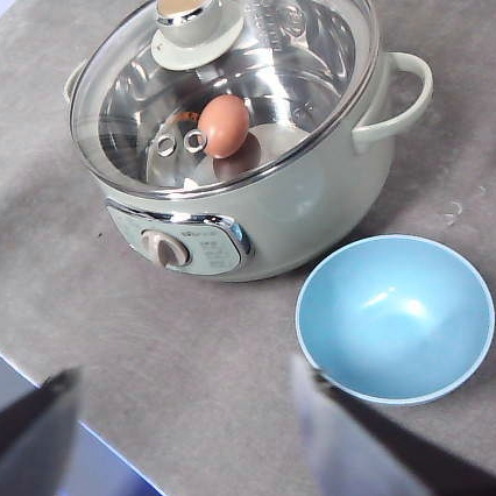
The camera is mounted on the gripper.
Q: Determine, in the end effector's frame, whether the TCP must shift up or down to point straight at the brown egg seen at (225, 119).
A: Move up.
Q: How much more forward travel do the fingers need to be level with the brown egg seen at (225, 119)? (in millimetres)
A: 337 millimetres or so.
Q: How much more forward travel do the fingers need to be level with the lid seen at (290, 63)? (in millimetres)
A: 373 millimetres or so.
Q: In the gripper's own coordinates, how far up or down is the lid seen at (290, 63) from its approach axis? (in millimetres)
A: Move the gripper 80 millimetres up.
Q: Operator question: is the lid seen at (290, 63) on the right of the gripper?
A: yes
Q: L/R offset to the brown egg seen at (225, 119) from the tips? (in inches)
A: Estimate: 1 inch right.
